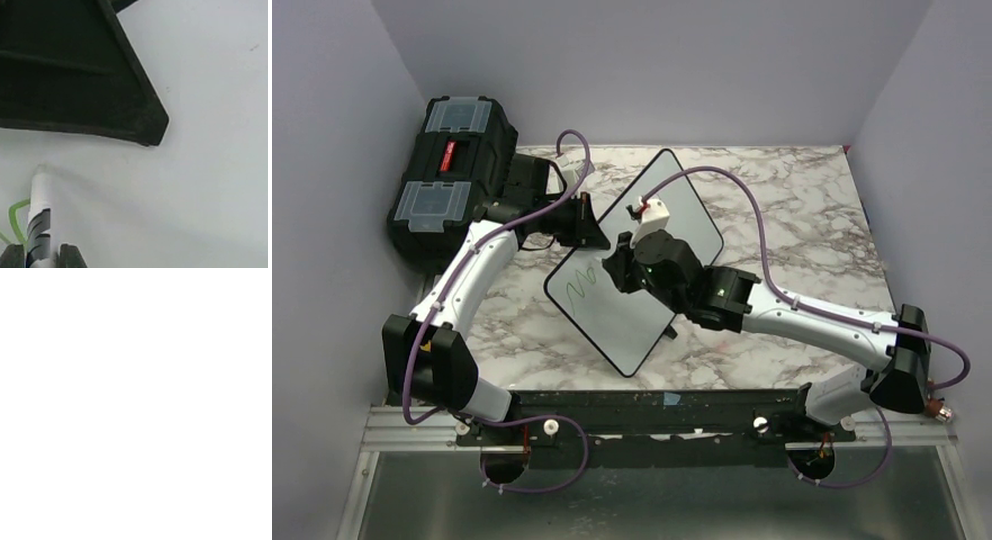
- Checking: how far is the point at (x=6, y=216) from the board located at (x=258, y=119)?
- Around 11.1 centimetres.
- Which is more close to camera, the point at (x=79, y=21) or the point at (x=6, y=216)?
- The point at (x=79, y=21).
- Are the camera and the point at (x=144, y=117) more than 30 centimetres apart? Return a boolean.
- False
